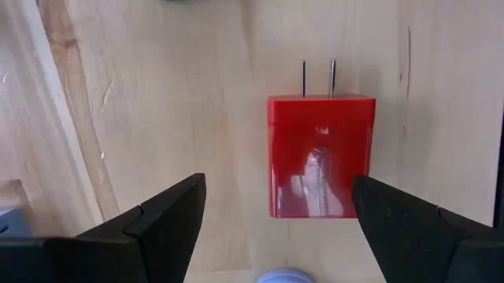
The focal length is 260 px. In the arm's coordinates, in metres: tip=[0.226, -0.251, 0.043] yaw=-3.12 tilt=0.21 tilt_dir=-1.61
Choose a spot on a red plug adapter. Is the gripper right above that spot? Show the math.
Red plug adapter: at (320, 153)
Spot straight below the gripper: (275, 182)
Offset right in the image ≈ 0.019 m
Offset up in the image ≈ 0.015 m
Image right, in the arm's axes = (cos(yaw), sin(yaw)) = (cos(-3.12), sin(-3.12)) = (-1.000, -0.022)
Image up, in the arm's axes = (-sin(yaw), cos(yaw)) = (0.022, -1.000)
Move = offset right · image right + offset up · image up = 0.019 · (-1.000, -0.022) + 0.015 · (0.022, -1.000) = (-0.019, -0.015) m
Goal = tip + move = (0.226, -0.251) + (-0.019, -0.015) = (0.207, -0.266) m
Distance to move = √((-0.019)² + (-0.015)²) = 0.024 m
Lined up (within 0.02 m)? 0.024 ≥ 0.02, so no
